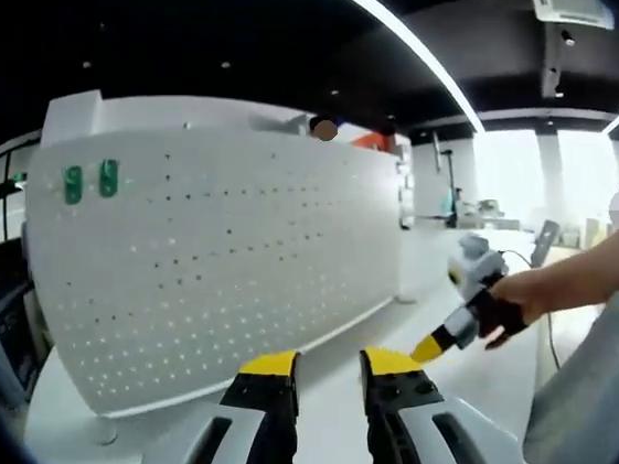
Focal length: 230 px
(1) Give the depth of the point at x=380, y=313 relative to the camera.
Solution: About 0.497 metres
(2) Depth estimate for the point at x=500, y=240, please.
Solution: About 1.083 metres
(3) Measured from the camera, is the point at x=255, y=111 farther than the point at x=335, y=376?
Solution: Yes
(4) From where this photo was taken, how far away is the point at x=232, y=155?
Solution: About 0.294 metres
